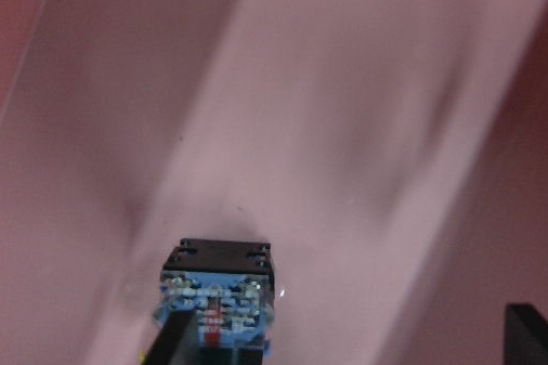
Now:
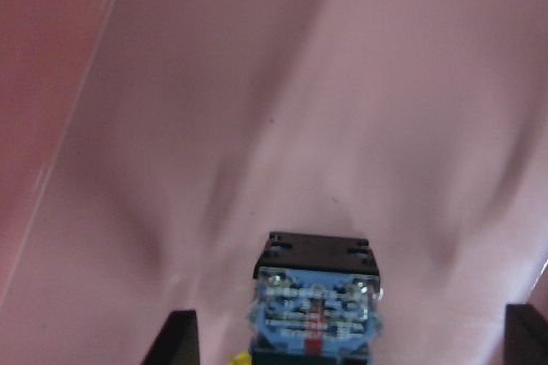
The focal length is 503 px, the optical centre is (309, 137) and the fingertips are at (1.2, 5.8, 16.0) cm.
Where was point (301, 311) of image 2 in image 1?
[200, 308]
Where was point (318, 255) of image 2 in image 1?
[219, 258]
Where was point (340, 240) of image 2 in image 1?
[243, 245]
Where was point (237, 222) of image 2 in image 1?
[151, 230]
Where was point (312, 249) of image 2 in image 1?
[214, 253]
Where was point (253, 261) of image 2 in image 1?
[161, 265]
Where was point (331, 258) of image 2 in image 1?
[230, 261]
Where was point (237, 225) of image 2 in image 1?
[151, 233]
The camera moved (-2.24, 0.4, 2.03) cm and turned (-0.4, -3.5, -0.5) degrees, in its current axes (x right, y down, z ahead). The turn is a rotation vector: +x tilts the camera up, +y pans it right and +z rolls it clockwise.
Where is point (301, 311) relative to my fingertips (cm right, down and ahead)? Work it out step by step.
Match in image 1: (200, 308)
Lens distortion: small
Corrected for the turn = (200, 308) rotated by (0.4, 3.5, 0.5) degrees = (231, 301)
Disparity in x = 231 - 301 = -70 px
Pixels from centre = 231 - 309 = -78 px
Depth = (focal length * move right - pixels from centre * move ahead) / disparity = (503 * (-2.24) - (-78) * 2.03) / (-70) = (-1126.72 - (-158.34)) / (-70) = -968.38 / (-70) = 13.8 cm
Right of the camera = (x - centre x) * depth / focal length = (301 - 309) * 13.8 / 503 = -0.2 cm
Down from the camera = (y - centre y) * depth / focal length = (311 - 137) * 13.8 / 503 = 4.8 cm
From the fingertips = (right, down, depth) - fingertips = (-0.2, 4.8, 13.8) - (1.2, 5.8, 16.0) = (-1.4, -1.0, -2.2) cm
Would the fingertips close on that exact spot? maybe
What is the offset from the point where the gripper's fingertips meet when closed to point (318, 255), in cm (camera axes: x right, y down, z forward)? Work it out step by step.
Match in image 1: (219, 258)
Lens distortion: small
Corrected for the turn = (219, 258) rotated by (0.4, 3.5, 0.5) degrees = (250, 253)
Disparity in x = 250 - 318 = -68 px
Pixels from centre = 250 - 309 = -59 px
Depth = (focal length * move right - pixels from centre * move ahead) / disparity = (503 * (-2.24) - (-59) * 2.03) / (-68) = (-1126.72 - (-119.77)) / (-68) = -1006.95 / (-68) = 14.8 cm
Right of the camera = (x - centre x) * depth / focal length = (318 - 309) * 14.8 / 503 = 0.3 cm
Down from the camera = (y - centre y) * depth / focal length = (255 - 137) * 14.8 / 503 = 3.5 cm
From the fingertips = (right, down, depth) - fingertips = (0.3, 3.5, 14.8) - (1.2, 5.8, 16.0) = (-0.9, -2.3, -1.2) cm
Would the fingertips close on that exact spot? no
